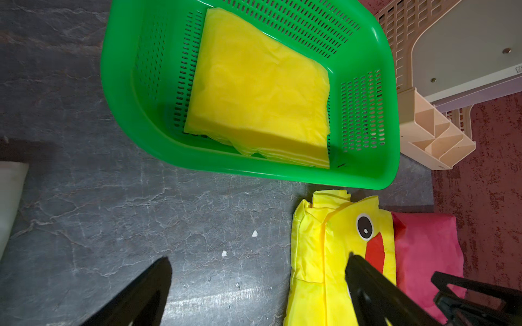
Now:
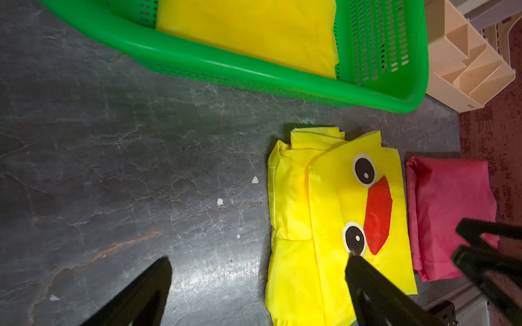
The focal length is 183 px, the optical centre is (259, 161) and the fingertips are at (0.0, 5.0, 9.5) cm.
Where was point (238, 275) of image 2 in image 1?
[234, 322]
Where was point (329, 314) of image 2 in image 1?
out of view
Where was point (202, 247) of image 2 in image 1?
[206, 295]
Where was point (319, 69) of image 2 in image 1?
[313, 141]
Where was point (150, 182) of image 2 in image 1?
[169, 237]
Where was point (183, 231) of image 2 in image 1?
[192, 280]
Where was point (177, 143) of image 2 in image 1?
[194, 203]
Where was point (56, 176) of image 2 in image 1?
[97, 233]
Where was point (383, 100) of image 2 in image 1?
[362, 181]
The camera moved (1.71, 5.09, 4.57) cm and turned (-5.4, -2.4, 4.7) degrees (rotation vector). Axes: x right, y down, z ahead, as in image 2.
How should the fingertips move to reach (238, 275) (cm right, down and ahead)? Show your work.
Match in image 1: (234, 322)
Lens distortion: small, but non-square pixels can throw off triangulation
Depth by eye ~ 20.9 cm
Right of the camera ~ -2.3 cm
Down from the camera ~ 12.2 cm
From the fingertips = (right, down, depth) - fingertips = (-2.3, 12.2, 20.9) - (0.0, 5.0, 9.5) = (-2.3, 7.2, 11.4) cm
Is that point where the fingertips would close? no
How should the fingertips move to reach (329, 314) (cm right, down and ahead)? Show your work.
Match in image 1: out of view, so can't triangulate
Depth by eye ~ 24.5 cm
Right of the camera ~ 9.4 cm
Down from the camera ~ 19.2 cm
From the fingertips = (right, down, depth) - fingertips = (9.4, 19.2, 24.5) - (0.0, 5.0, 9.5) = (9.4, 14.2, 15.0) cm
Is that point where the fingertips would close? no
